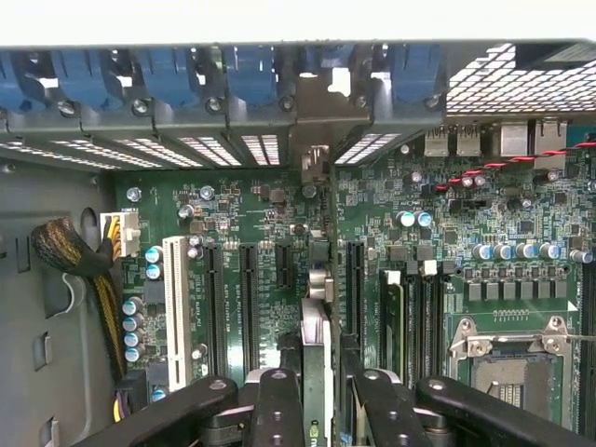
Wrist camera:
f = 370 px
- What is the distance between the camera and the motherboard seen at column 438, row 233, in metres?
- 0.215 m
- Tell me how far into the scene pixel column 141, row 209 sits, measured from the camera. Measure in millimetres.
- 209 mm
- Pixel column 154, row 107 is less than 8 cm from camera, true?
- No
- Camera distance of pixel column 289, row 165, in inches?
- 7.8 in
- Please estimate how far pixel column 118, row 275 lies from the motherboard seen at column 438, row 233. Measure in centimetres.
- 18.7 cm
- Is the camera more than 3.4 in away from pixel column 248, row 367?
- Yes
